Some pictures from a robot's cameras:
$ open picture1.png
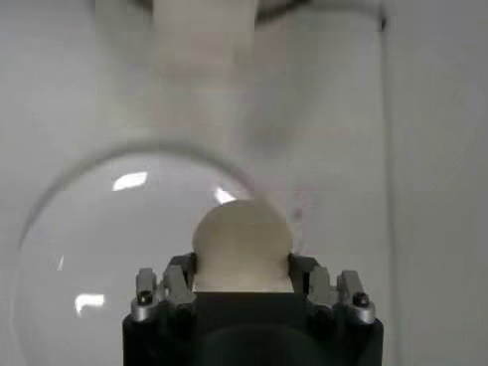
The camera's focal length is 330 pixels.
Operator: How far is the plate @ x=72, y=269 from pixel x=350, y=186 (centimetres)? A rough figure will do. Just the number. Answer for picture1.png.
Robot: 39
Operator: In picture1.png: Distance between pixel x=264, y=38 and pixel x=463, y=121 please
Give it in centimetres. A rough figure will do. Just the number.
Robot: 28
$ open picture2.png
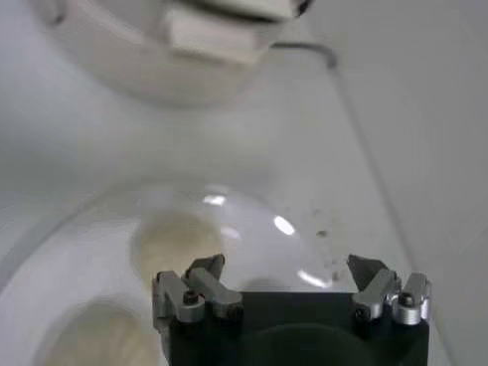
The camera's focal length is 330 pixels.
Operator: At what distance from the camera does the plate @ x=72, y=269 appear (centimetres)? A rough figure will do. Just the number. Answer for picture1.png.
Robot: 37
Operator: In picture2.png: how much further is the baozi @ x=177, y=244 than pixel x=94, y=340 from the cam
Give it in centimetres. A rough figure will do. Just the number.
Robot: 5
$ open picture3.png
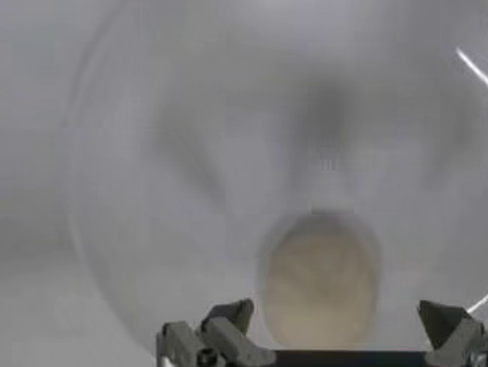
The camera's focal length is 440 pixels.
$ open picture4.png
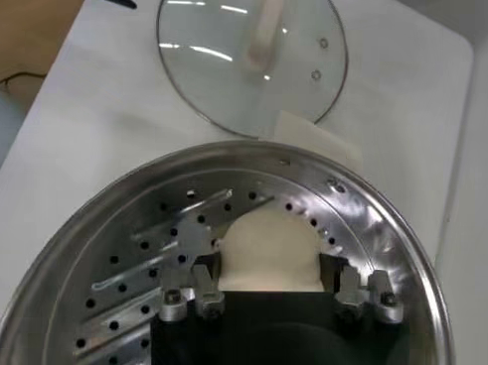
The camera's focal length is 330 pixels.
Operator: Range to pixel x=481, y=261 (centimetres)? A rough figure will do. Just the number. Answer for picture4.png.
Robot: 42
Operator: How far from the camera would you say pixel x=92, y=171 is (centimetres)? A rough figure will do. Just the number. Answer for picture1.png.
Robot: 38
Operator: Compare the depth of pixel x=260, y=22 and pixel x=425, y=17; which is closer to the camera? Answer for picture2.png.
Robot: pixel x=260, y=22
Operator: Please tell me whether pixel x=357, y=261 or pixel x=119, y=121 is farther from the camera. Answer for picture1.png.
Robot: pixel x=357, y=261
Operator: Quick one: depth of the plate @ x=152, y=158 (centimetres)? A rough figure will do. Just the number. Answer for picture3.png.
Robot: 30
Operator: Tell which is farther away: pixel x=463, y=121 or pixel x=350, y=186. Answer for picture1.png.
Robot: pixel x=350, y=186
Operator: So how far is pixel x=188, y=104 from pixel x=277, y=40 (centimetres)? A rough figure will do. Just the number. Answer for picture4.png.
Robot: 17
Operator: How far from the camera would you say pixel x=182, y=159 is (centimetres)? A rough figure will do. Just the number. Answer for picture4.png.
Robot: 25
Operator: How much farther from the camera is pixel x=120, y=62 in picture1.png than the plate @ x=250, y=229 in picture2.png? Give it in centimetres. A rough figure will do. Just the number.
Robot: 8
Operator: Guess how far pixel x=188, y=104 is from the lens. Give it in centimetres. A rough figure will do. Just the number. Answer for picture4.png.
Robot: 44
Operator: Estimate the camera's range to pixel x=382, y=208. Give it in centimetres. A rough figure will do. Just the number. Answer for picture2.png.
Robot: 42
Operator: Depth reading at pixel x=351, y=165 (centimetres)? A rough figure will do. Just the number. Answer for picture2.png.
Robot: 43
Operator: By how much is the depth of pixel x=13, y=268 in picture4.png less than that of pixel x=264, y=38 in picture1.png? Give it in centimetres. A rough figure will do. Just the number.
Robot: 11
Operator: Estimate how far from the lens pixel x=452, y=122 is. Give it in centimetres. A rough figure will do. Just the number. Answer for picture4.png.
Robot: 53
